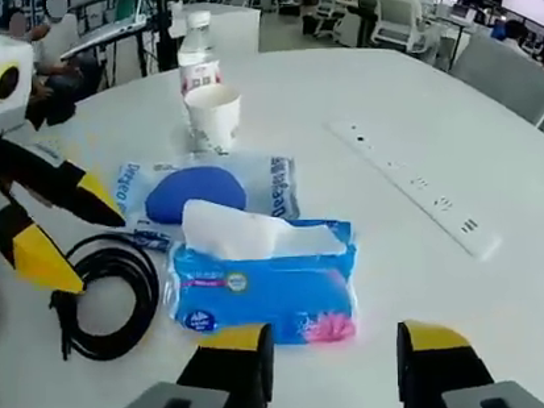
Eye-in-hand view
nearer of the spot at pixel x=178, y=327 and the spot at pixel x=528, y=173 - The spot at pixel x=178, y=327.
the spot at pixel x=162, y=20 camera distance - 0.770 metres.
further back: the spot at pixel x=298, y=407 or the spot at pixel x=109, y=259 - The spot at pixel x=109, y=259.
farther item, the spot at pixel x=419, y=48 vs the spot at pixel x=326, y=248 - The spot at pixel x=419, y=48.
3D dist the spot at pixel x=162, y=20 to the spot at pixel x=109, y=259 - 0.895 metres.
